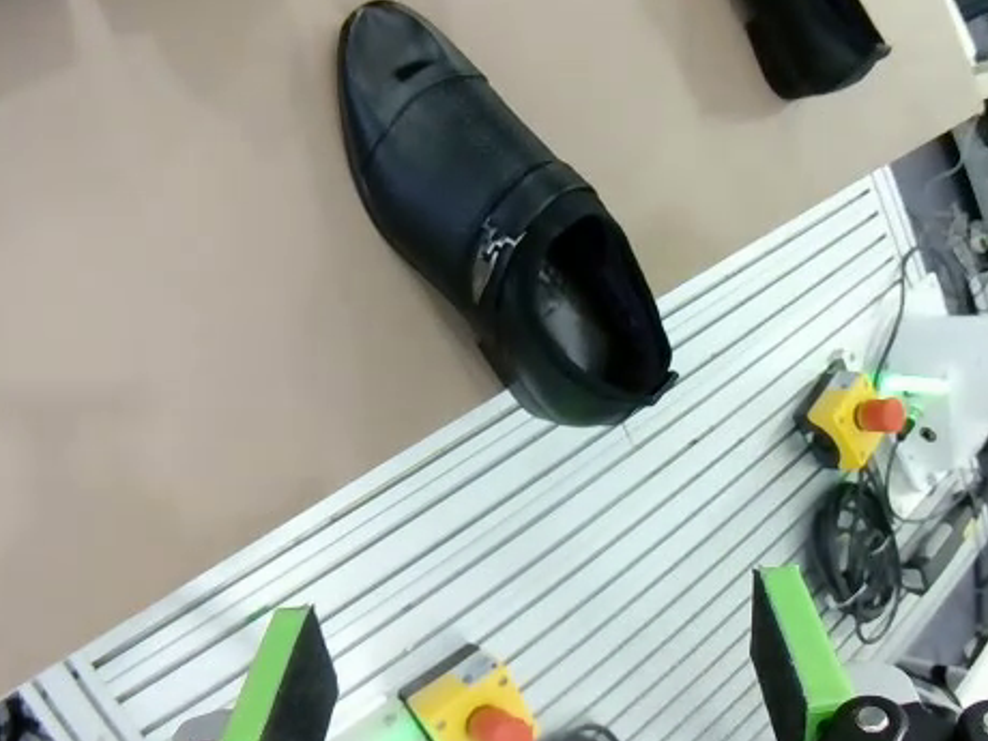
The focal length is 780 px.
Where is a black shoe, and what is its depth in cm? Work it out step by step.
Position in the image: (469, 196)
Endpoints: (423, 273), (559, 162)
Apparent size = √((559 − 423)² + (273 − 162)²) = 176 px
Physical size ≈ 9.6 cm
Depth = focal length × physical size ÷ apparent size = 780 × 9.6 ÷ 176 = 42.5 cm
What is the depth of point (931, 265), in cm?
223.5
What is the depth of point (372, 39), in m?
0.397
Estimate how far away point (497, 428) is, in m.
0.619
